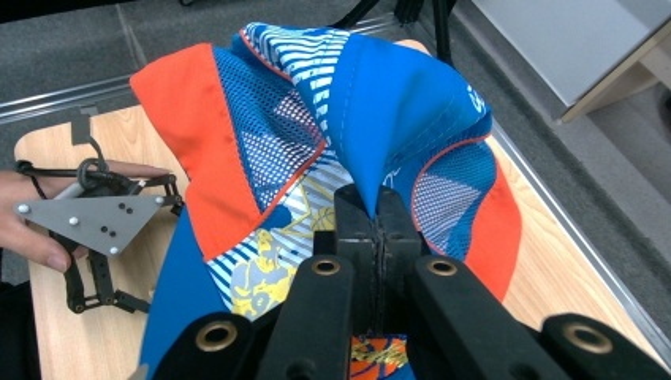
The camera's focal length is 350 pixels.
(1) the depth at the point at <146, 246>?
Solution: 37.7 centimetres
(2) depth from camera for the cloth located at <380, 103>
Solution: 10.0 centimetres
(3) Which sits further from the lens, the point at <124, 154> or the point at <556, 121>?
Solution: the point at <556, 121>
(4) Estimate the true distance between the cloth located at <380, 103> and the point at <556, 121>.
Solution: 155.4 centimetres
